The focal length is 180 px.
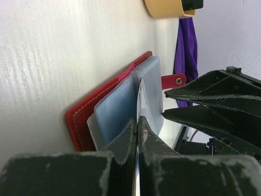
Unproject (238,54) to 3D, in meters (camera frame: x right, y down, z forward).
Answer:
(0.377, -0.152, 0.592)

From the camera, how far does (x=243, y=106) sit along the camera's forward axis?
17.0 cm

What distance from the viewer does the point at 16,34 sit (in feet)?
0.255

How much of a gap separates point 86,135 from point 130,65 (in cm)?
8.7

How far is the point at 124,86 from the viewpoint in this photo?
146 mm

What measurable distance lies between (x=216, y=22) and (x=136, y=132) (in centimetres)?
63.7

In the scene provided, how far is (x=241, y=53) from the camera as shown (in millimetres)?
588

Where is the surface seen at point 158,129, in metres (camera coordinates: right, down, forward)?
(0.035, 0.038, 0.216)

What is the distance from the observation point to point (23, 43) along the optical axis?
80mm

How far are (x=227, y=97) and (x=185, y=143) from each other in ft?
0.940

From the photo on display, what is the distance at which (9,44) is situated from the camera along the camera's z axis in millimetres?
75

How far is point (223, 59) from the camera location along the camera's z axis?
0.616 meters

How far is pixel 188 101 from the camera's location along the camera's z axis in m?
0.194

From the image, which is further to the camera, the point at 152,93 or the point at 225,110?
the point at 225,110

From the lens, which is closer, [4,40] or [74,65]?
[4,40]

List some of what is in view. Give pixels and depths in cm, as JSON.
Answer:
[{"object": "pale credit card", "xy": [140, 102], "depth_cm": 16.5}]

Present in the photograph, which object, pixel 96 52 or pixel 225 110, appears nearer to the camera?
pixel 96 52

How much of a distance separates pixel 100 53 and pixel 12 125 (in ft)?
0.254
